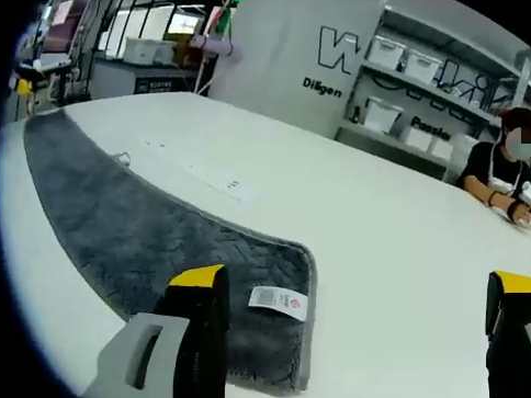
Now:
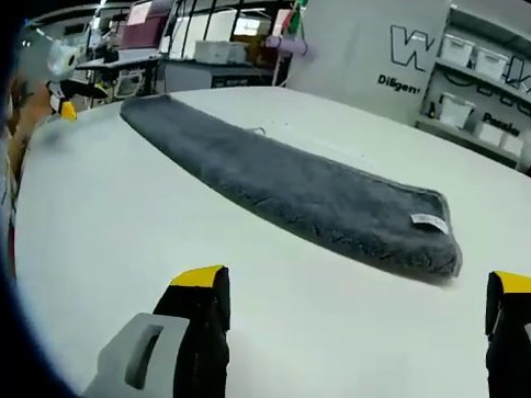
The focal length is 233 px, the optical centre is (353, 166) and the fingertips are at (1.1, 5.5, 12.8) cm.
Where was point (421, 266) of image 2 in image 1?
[247, 381]
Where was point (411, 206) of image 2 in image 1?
[264, 270]
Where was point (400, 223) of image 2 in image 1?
[236, 301]
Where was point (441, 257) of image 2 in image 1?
[275, 368]
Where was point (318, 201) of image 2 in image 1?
[138, 269]
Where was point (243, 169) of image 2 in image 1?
[82, 218]
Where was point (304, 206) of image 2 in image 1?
[120, 277]
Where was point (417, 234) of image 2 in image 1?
[253, 322]
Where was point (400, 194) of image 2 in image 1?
[253, 249]
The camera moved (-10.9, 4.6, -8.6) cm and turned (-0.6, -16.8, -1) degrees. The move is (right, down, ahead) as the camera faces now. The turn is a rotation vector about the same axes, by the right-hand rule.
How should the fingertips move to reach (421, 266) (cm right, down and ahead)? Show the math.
Same point in image 1: (247, 381)
Lens distortion: too large to triangulate
Estimated depth: about 19.7 cm
Right of the camera: about 6.4 cm
Down from the camera: about 9.4 cm
From the fingertips = (right, down, depth) - fingertips = (6.4, 9.4, 19.7) - (1.1, 5.5, 12.8) = (5.3, 3.9, 6.9) cm
Between the fingers? no
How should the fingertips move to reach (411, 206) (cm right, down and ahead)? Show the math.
Same point in image 1: (264, 270)
Lens distortion: too large to triangulate
Estimated depth: about 30.2 cm
Right of the camera: about 7.8 cm
Down from the camera: about 5.3 cm
From the fingertips = (right, down, depth) - fingertips = (7.8, 5.3, 30.2) - (1.1, 5.5, 12.8) = (6.7, -0.2, 17.4) cm
Between the fingers? no
